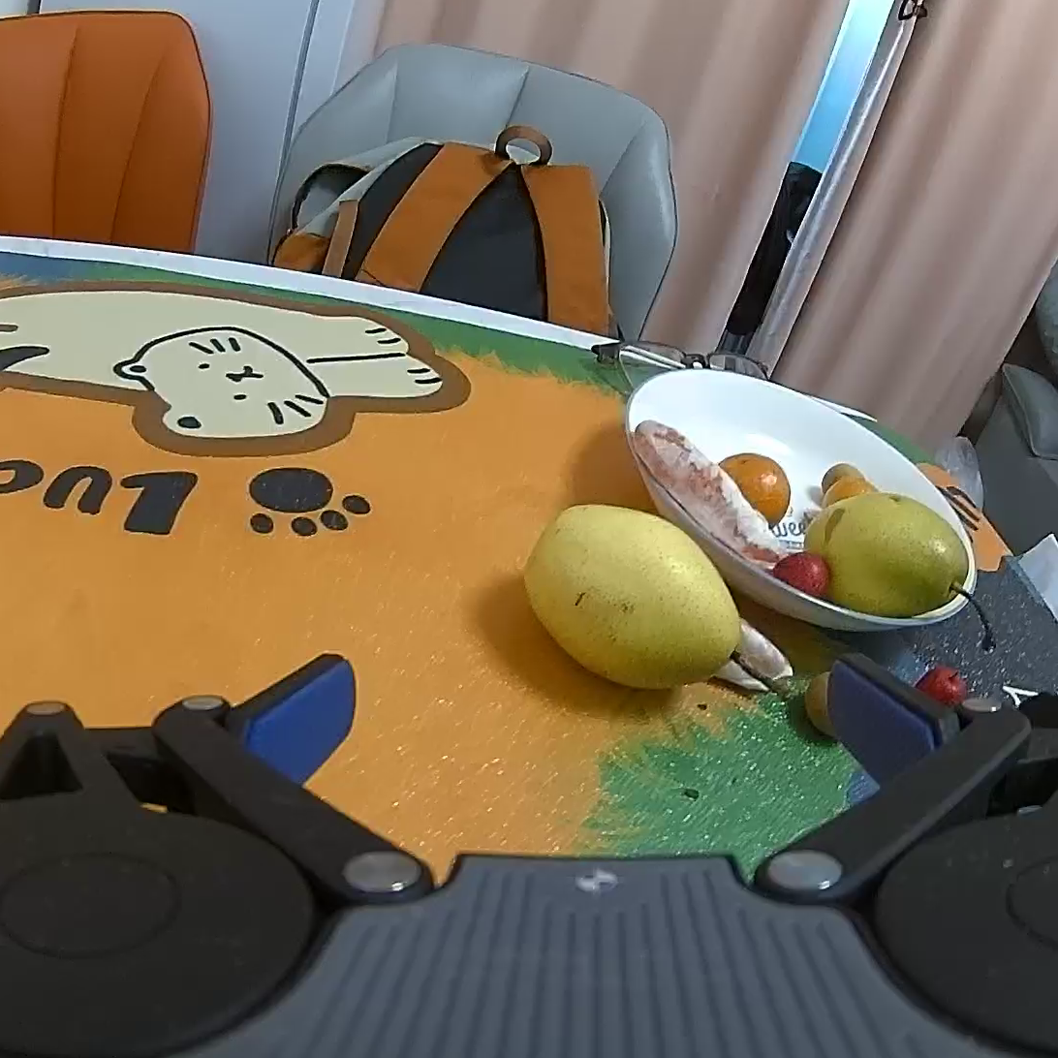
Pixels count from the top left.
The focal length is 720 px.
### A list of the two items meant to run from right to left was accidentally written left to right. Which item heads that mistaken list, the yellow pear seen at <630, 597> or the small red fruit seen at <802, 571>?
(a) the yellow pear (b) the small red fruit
a

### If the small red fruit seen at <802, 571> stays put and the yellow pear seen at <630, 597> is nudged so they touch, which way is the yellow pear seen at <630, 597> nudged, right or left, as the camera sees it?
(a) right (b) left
a

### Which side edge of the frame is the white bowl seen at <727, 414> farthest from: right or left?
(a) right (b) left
b

